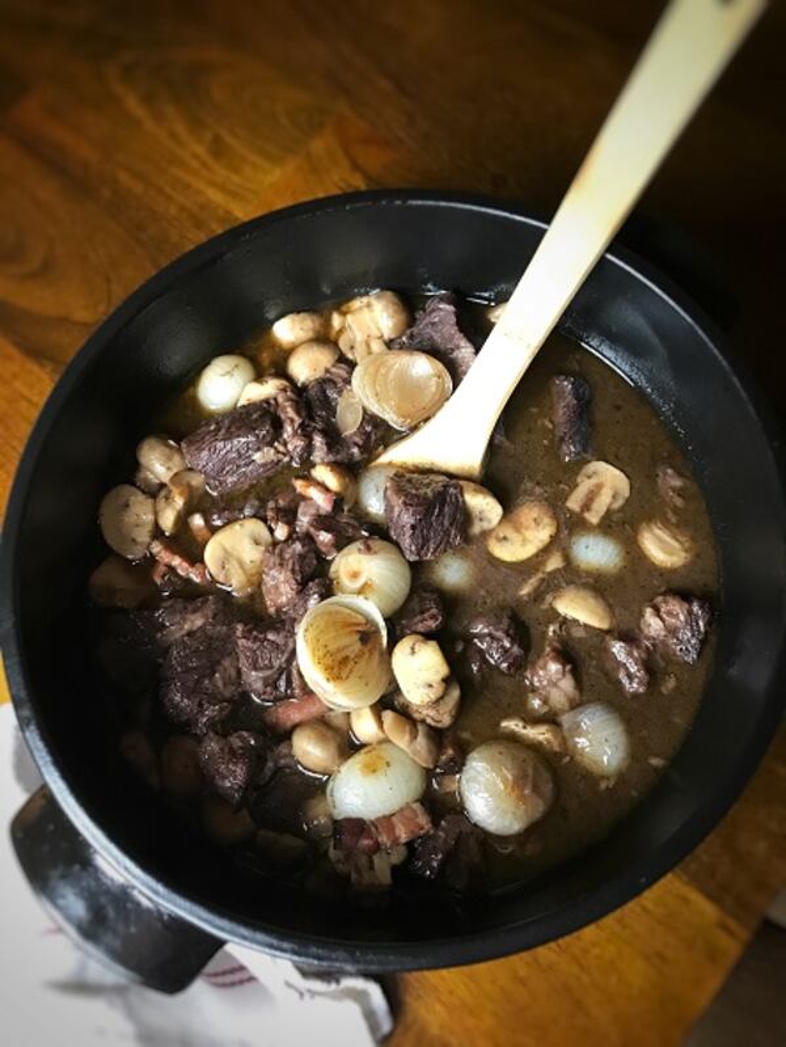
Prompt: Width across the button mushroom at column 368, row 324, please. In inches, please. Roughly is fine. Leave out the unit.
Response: 1

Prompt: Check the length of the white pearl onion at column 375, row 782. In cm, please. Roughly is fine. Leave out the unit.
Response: 3

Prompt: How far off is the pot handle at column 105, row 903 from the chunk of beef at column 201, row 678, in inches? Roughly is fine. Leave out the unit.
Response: 3

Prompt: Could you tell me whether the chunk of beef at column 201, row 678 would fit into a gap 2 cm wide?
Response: Nope

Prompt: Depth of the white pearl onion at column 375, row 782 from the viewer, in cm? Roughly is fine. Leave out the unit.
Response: 56

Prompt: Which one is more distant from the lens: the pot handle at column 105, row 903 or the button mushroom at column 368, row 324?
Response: button mushroom

